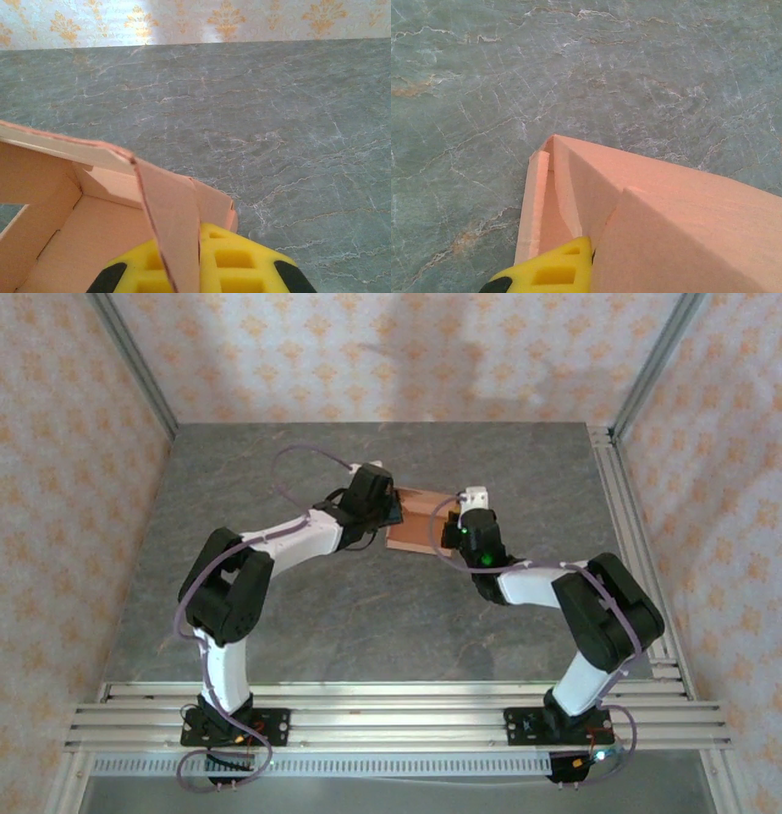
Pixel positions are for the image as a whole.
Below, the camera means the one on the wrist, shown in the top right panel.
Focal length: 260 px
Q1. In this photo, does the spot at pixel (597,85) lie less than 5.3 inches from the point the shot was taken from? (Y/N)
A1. N

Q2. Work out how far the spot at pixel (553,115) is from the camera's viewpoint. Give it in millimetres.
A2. 202 millimetres

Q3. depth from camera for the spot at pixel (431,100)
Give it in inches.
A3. 7 inches

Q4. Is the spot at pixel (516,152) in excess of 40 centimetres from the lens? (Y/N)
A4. N

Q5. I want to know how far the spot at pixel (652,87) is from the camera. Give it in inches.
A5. 10 inches

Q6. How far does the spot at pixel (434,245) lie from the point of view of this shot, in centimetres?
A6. 15 centimetres

